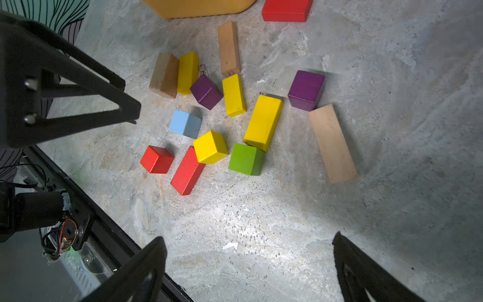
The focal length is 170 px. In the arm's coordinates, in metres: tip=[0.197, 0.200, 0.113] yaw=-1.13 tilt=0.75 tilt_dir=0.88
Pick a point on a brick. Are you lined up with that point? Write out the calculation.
Brick: at (190, 169)
Going straight down, the gripper lands at: (281, 215)
Error right in the image ≈ -0.121 m
Error up in the image ≈ 0.050 m
Image right, in the arm's axes = (cos(yaw), sin(yaw)) = (cos(-1.13), sin(-1.13)) = (0.427, -0.904)
Image up, in the arm's axes = (-sin(yaw), cos(yaw)) = (0.904, 0.427)
Move = error right * image right + error up * image up = -0.121 * (0.427, -0.904) + 0.050 * (0.904, 0.427) = (-0.006, 0.131) m
New position = tip + move = (0.197, 0.200) + (-0.006, 0.131) = (0.191, 0.331) m
Distance to move = sqrt((-0.006)^2 + 0.131^2) = 0.131 m
Lined up (within 0.02 m)? 0.131 >= 0.02, so no
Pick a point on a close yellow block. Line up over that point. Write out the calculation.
Close yellow block: at (267, 110)
Going straight down, the gripper lands at: (281, 215)
Error right in the image ≈ -0.010 m
Error up in the image ≈ 0.114 m
Image right, in the arm's axes = (cos(yaw), sin(yaw)) = (cos(-1.13), sin(-1.13)) = (0.427, -0.904)
Image up, in the arm's axes = (-sin(yaw), cos(yaw)) = (0.904, 0.427)
Move = error right * image right + error up * image up = -0.010 * (0.427, -0.904) + 0.114 * (0.904, 0.427) = (0.099, 0.058) m
New position = tip + move = (0.197, 0.200) + (0.099, 0.058) = (0.296, 0.258) m
Distance to move = sqrt(0.099^2 + 0.058^2) = 0.115 m
Already lined up (within 0.02 m)? 0.115 >= 0.02, so no
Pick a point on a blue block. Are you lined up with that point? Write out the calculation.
Blue block: at (185, 125)
Going straight down, the gripper lands at: (281, 215)
Error right in the image ≈ -0.121 m
Error up in the image ≈ 0.106 m
Image right, in the arm's axes = (cos(yaw), sin(yaw)) = (cos(-1.13), sin(-1.13)) = (0.427, -0.904)
Image up, in the arm's axes = (-sin(yaw), cos(yaw)) = (0.904, 0.427)
Move = error right * image right + error up * image up = -0.121 * (0.427, -0.904) + 0.106 * (0.904, 0.427) = (0.044, 0.155) m
New position = tip + move = (0.197, 0.200) + (0.044, 0.155) = (0.241, 0.355) m
Distance to move = sqrt(0.044^2 + 0.155^2) = 0.161 m
Lined up (within 0.02 m)? 0.161 >= 0.02, so no
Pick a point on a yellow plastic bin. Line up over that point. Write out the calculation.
Yellow plastic bin: at (203, 9)
Going straight down, the gripper lands at: (281, 215)
Error right in the image ≈ -0.111 m
Error up in the image ≈ 0.288 m
Image right, in the arm's axes = (cos(yaw), sin(yaw)) = (cos(-1.13), sin(-1.13)) = (0.427, -0.904)
Image up, in the arm's axes = (-sin(yaw), cos(yaw)) = (0.904, 0.427)
Move = error right * image right + error up * image up = -0.111 * (0.427, -0.904) + 0.288 * (0.904, 0.427) = (0.213, 0.223) m
New position = tip + move = (0.197, 0.200) + (0.213, 0.223) = (0.410, 0.423) m
Distance to move = sqrt(0.213^2 + 0.223^2) = 0.308 m
Already lined up (within 0.02 m)? 0.308 >= 0.02, so no
